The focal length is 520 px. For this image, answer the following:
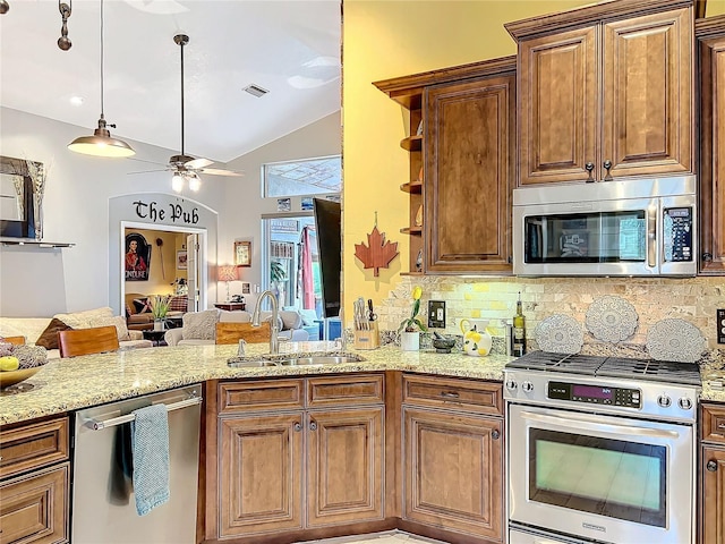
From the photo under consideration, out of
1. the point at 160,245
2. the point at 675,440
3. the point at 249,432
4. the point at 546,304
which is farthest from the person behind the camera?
the point at 160,245

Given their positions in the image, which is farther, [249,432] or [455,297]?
[455,297]

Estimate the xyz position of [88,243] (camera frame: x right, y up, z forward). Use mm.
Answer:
(-3722, 393, 7129)

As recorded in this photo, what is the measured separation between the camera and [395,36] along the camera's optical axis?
3.54m

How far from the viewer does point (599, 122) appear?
2570 mm

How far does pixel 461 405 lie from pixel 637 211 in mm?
1253

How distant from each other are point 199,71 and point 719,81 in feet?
17.8

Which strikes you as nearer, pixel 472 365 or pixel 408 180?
pixel 472 365

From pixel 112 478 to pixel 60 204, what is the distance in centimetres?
577

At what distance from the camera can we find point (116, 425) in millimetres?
2066

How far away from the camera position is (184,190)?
8.64 m

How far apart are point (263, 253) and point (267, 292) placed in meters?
6.48

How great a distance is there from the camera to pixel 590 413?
7.75 feet

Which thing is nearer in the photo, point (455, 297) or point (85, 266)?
point (455, 297)

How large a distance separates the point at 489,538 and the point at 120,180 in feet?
23.2

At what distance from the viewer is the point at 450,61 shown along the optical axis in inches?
134

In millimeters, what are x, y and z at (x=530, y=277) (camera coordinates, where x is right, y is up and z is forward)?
(944, -29, 2941)

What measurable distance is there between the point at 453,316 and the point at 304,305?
697 centimetres

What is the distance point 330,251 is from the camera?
141 inches

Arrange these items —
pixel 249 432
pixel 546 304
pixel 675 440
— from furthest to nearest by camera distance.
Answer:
1. pixel 546 304
2. pixel 249 432
3. pixel 675 440

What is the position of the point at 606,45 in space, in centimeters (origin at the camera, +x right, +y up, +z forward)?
(119, 110, 256)

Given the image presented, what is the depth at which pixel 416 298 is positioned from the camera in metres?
3.29

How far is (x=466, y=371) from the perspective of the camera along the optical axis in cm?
263
